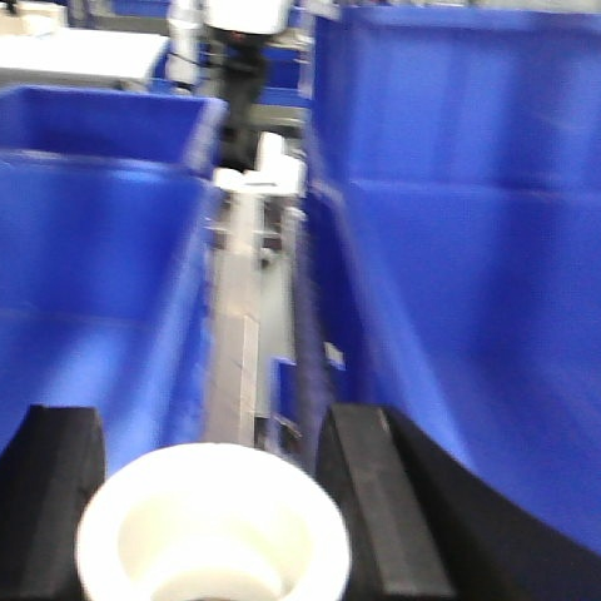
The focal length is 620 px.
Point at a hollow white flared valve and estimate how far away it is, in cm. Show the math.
Location: (213, 534)
Opposite edges: (80, 522), (343, 522)
Apparent span = 343 - 80 = 263 px
Actual span ~ 3.6 cm
Distance from the camera = focal length * actual span / apparent span = 620 * 3.6 / 263 = 8.5 cm
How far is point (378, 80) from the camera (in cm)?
56.4
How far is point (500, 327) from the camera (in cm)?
60.1
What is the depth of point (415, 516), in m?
0.081
